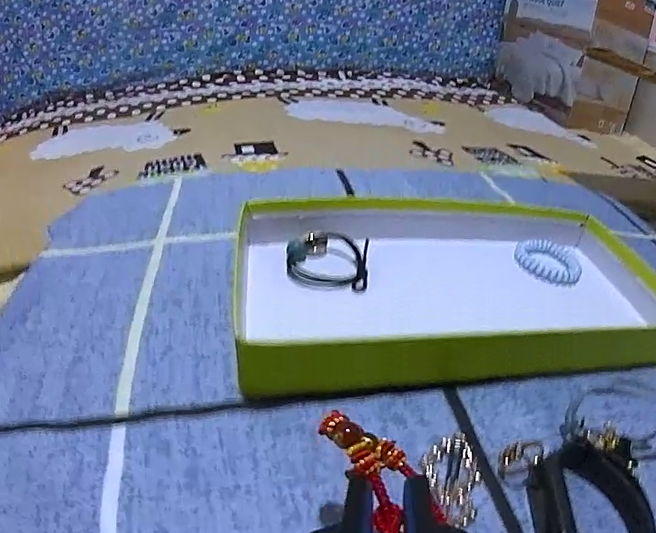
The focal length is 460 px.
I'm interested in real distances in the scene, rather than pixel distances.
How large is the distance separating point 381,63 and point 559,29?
0.57 meters

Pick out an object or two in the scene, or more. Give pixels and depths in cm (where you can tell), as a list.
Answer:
- black cord bracelet [325, 257]
- green tray [467, 361]: 20.6 cm
- pale blue coil tie [550, 260]
- clear bangle [621, 415]

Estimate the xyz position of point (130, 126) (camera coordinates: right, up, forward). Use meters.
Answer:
(-0.422, 0.318, 0.899)

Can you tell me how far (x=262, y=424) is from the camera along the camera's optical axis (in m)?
0.19

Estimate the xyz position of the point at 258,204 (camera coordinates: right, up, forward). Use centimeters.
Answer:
(-4.7, 4.3, 31.3)

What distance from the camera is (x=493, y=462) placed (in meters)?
0.17

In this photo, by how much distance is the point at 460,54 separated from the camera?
4.699 ft

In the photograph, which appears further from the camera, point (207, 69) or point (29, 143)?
point (207, 69)

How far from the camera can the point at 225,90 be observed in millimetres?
1161

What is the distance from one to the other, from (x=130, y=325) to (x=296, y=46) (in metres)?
1.27

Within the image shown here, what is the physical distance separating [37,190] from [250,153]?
0.34 meters

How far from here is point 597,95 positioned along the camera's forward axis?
1.17 meters

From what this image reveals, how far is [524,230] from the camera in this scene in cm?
34.7

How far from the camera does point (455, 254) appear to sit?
0.32 meters

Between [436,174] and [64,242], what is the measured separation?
353mm

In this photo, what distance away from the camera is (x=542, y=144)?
0.96 metres

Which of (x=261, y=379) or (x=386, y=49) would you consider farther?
(x=386, y=49)

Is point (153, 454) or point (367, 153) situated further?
point (367, 153)
